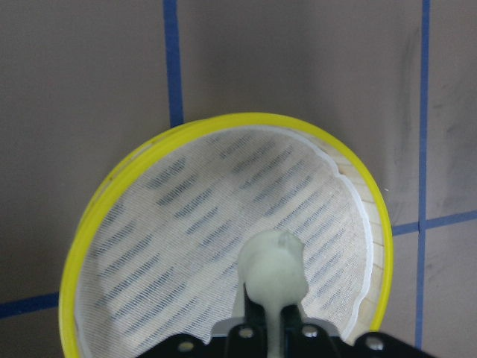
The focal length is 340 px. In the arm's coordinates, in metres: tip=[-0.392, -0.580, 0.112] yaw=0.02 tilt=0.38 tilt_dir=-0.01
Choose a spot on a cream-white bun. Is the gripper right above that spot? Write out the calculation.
Cream-white bun: at (271, 270)
Going straight down, the gripper lands at: (208, 245)
Error right in the picture: about -0.003 m
Error up in the picture: about 0.020 m (measured parallel to the ground, though from here the point appears below the landing spot)
Picture right, in the arm's axes = (cos(yaw), sin(yaw)) = (cos(0.02), sin(0.02)) = (1.000, 0.020)
Picture up, in the arm's axes = (-sin(yaw), cos(yaw)) = (-0.020, 1.000)
Move = error right * picture right + error up * picture up = -0.003 * (1.000, 0.020) + 0.020 * (-0.020, 1.000) = (-0.003, 0.020) m
Target = tip + move = (-0.392, -0.580) + (-0.003, 0.020) = (-0.395, -0.560) m
Distance to move = sqrt((-0.003)^2 + 0.020^2) = 0.02022 m
Lined up (within 0.02 m)? 0.02022 >= 0.02, so no
